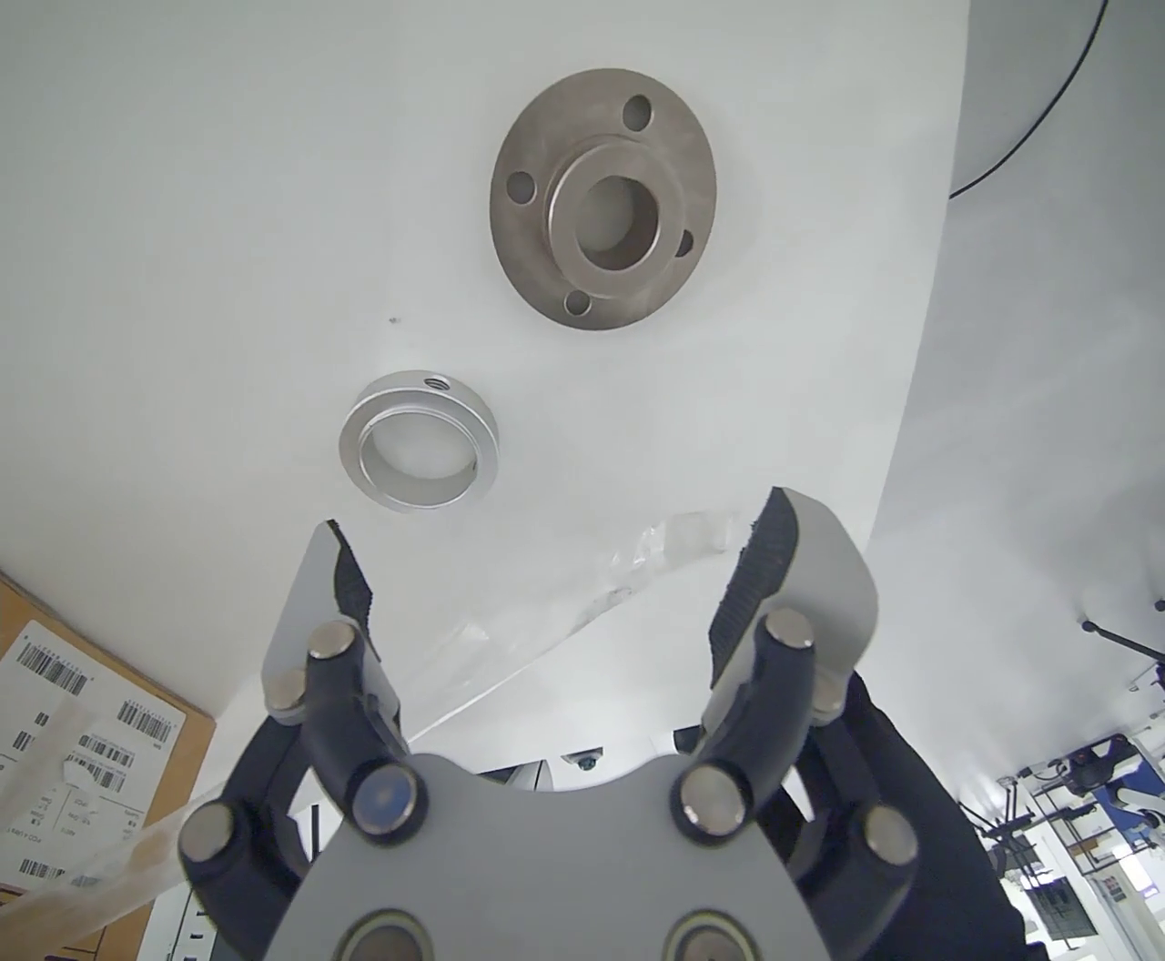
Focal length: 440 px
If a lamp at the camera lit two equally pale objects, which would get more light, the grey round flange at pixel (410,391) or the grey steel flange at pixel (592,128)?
The grey steel flange
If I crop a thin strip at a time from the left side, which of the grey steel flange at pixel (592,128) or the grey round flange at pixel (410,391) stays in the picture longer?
The grey steel flange
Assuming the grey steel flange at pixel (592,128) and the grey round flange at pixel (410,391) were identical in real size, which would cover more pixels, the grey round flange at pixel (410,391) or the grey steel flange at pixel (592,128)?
The grey steel flange
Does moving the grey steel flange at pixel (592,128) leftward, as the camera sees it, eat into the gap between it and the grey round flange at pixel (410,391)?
Yes
